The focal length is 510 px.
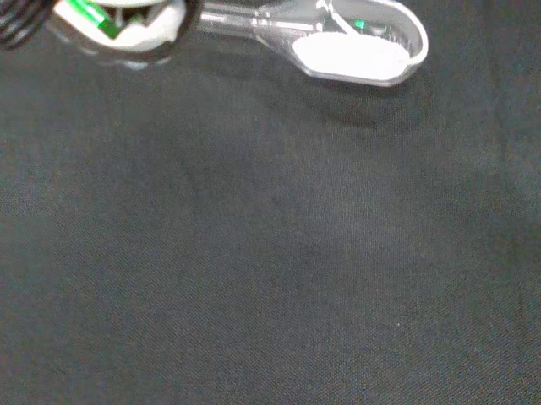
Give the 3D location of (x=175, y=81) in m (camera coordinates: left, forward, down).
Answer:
(0.042, 0.221, -0.052)

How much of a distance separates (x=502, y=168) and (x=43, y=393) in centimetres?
18.7

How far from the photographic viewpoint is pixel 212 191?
0.652 ft

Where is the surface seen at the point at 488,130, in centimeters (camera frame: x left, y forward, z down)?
(-9.0, 21.9, -3.1)

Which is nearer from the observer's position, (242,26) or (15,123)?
(15,123)

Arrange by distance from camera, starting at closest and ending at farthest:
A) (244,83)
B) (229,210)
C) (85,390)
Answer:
(85,390)
(229,210)
(244,83)

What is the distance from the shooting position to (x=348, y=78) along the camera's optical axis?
0.723 feet

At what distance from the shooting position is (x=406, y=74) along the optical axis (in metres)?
0.219

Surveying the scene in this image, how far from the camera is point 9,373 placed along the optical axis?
165 mm

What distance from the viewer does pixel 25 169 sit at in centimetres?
19.9

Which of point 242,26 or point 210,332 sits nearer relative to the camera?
point 210,332

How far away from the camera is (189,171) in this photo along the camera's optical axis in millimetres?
202

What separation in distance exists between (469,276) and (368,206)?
44 millimetres

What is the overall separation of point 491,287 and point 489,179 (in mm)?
46

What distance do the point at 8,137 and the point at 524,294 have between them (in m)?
0.203

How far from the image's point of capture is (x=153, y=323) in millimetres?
175

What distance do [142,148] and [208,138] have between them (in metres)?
0.026

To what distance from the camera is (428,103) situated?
223 mm

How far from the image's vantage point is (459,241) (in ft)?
0.640

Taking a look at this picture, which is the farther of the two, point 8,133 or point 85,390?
point 8,133

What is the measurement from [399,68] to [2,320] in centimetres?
17.7

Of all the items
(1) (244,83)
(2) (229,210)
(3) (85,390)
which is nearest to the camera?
(3) (85,390)

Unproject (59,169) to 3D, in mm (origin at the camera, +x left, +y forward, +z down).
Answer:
(82, 199, -13)
